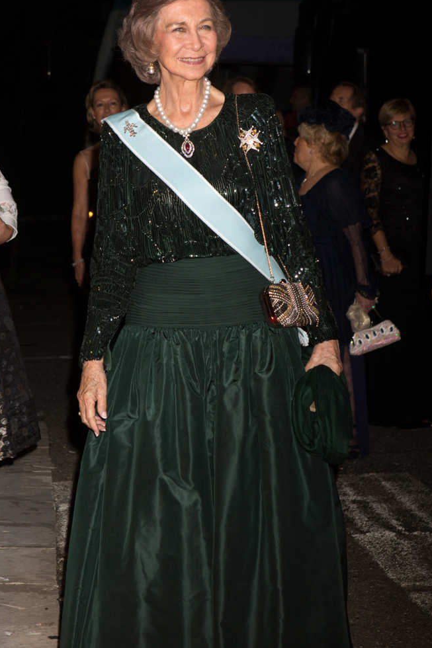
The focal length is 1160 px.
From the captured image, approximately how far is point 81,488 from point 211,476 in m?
0.39

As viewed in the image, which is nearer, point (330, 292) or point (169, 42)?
point (169, 42)

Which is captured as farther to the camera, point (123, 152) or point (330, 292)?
point (330, 292)

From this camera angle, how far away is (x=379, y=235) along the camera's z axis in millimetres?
7775

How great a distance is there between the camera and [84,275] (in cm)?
853

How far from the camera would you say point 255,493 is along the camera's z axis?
3.41 meters

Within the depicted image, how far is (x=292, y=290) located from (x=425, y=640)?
1618 mm

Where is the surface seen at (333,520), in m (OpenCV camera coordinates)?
(0.35, 0.59, 3.46)

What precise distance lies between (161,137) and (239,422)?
0.87 metres

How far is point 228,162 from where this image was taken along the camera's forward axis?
134 inches

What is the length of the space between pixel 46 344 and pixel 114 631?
28.4ft

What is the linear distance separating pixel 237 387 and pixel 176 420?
20 centimetres

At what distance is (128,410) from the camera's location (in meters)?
3.44

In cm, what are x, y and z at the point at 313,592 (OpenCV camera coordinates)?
(29, 80, 342)

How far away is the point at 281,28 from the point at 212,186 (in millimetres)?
10670

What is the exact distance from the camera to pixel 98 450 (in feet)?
11.3

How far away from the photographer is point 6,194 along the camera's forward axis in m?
5.49

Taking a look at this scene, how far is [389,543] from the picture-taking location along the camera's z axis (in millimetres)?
5372

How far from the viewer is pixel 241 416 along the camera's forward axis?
11.2 feet

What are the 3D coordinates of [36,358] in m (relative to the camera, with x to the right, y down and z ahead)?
(-1.71, 0.32, 11.00)

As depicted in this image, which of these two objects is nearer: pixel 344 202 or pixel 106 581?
pixel 106 581
